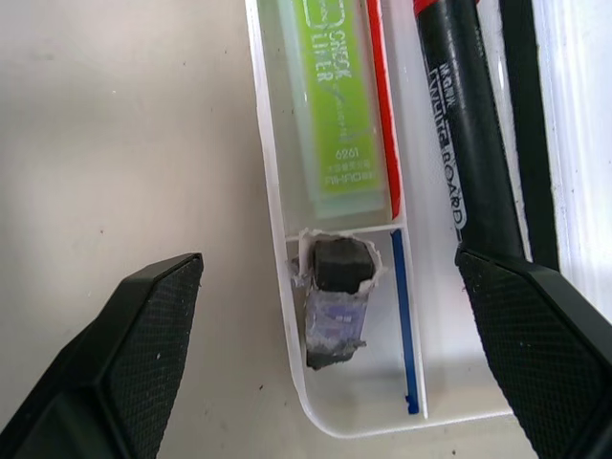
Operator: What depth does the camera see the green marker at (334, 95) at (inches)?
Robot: 4.4
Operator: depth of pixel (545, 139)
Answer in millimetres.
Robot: 118
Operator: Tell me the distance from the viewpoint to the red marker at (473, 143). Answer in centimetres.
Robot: 11.4
